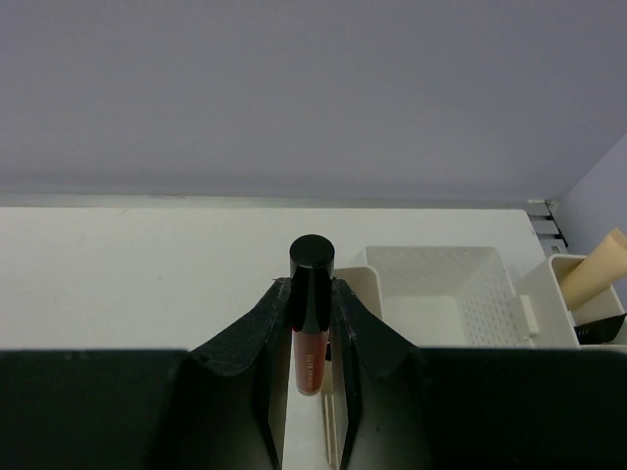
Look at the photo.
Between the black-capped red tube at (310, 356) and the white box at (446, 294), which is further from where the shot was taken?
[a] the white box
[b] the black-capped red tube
a

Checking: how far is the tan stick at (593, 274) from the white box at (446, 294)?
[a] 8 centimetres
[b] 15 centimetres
b

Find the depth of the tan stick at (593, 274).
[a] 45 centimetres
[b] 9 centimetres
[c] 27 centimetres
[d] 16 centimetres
c

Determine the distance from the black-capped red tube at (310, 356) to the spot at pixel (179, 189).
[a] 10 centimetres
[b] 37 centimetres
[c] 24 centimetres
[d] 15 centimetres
b

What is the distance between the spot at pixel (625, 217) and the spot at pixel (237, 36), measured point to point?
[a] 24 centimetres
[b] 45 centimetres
b

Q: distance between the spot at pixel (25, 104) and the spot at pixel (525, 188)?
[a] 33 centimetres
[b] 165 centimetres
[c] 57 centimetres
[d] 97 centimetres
c

